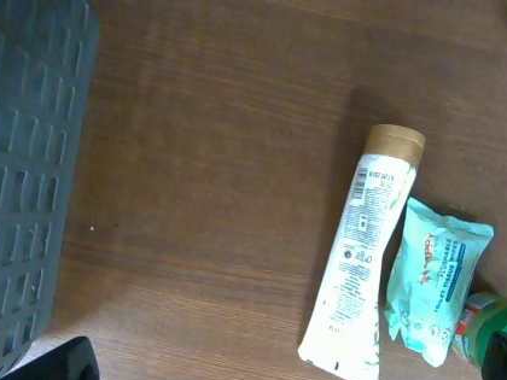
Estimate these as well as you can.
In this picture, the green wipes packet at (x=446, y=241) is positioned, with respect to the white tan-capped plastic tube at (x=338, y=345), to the right.
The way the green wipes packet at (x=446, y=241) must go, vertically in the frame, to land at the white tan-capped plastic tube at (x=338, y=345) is down.
